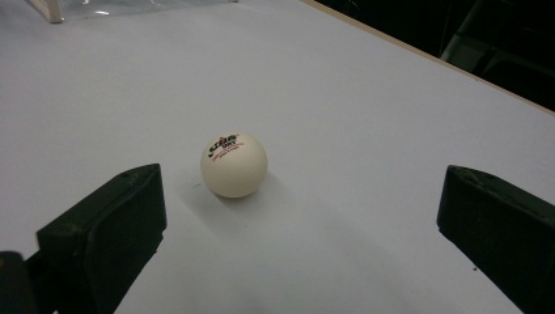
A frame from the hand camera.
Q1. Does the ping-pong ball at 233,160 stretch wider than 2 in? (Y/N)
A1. N

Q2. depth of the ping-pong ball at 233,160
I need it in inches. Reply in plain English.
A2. From the lens, the ping-pong ball at 233,160 is about 6 in away.

